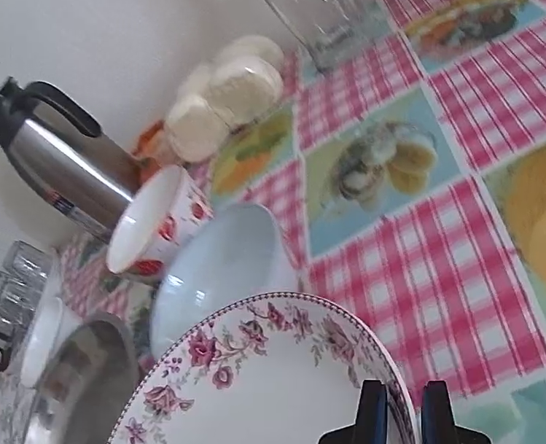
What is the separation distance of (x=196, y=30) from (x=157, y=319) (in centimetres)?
45.7

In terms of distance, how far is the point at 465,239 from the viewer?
22.1 centimetres

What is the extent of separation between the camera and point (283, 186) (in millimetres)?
377

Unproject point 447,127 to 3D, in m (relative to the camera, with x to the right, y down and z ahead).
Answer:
(0.115, -0.066, 0.281)

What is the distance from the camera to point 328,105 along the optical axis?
0.403 m

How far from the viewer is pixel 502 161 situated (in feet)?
0.760

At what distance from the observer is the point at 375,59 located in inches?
16.07

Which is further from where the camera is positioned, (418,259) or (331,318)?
(418,259)

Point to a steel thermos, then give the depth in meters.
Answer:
(60, 156), 0.562 meters

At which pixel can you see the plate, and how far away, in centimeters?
(243, 418), 17.9 centimeters

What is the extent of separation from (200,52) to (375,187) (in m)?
0.438

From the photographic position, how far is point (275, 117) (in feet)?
1.539

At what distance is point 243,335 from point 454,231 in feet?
0.414

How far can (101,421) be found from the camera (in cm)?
33.2

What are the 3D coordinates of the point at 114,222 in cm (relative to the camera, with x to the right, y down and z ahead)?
(-23.1, -0.4, 61.8)

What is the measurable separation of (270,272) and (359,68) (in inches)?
10.63

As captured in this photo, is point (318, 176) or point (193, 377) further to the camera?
point (318, 176)

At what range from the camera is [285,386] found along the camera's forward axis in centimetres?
17.0

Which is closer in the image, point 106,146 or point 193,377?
point 193,377

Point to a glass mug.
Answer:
[9, 302]
